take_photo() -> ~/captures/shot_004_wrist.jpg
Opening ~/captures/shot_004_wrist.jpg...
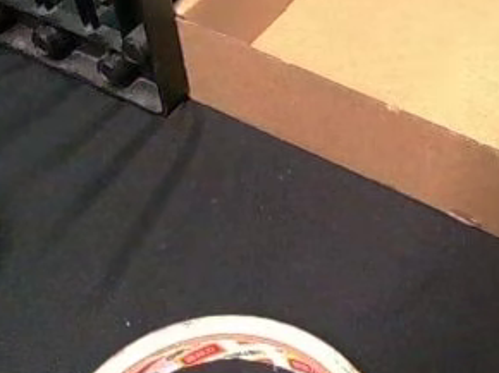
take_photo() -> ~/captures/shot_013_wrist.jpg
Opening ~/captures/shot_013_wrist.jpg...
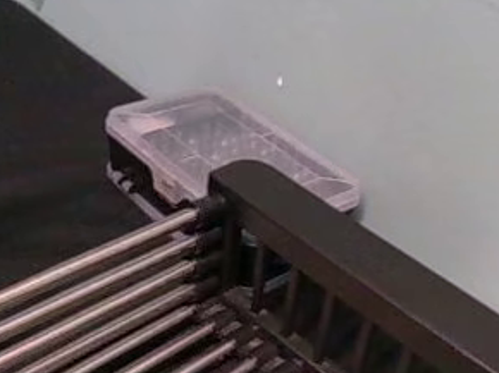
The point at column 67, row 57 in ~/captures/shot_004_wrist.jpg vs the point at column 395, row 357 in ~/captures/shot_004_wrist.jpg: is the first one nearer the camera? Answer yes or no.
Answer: no
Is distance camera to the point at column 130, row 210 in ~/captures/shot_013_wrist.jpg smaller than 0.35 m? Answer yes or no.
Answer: no
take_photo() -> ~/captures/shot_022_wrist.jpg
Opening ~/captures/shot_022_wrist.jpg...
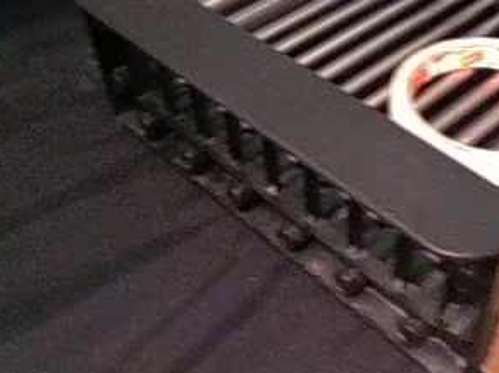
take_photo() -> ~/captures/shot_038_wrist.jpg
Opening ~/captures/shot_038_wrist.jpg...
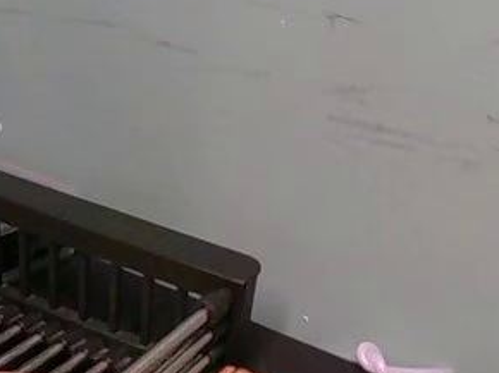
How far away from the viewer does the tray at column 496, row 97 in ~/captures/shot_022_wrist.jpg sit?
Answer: Close to 0.328 m.
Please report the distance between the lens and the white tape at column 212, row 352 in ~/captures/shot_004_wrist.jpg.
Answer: It's about 0.200 m away.
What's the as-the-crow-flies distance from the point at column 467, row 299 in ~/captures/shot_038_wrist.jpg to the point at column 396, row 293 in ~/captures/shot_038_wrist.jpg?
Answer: Estimated: 0.047 m.
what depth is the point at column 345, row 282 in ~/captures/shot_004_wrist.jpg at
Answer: The depth is 0.214 m.
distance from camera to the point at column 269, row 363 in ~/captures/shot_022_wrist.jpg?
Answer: About 0.245 m from the camera.
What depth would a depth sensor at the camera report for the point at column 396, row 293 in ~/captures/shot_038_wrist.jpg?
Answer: I'd say 0.435 m.
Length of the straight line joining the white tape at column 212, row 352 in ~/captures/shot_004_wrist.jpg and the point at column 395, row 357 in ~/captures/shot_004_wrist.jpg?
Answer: ~0.054 m
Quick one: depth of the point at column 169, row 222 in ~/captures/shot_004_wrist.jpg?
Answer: Looks like 0.236 m.
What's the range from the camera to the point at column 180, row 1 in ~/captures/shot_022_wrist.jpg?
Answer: Its depth is about 0.259 m.
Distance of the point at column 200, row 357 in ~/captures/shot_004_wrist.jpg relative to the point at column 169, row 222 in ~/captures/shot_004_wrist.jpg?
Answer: Around 0.053 m, point to point.
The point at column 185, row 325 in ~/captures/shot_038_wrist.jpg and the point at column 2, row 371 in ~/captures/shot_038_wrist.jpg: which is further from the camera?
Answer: That's the point at column 2, row 371 in ~/captures/shot_038_wrist.jpg.
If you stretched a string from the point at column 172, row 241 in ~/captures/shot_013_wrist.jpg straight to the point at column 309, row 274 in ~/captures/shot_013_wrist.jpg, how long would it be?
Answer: Approximately 0.071 m.
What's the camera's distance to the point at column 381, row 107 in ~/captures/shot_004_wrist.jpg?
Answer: Approximately 0.213 m.
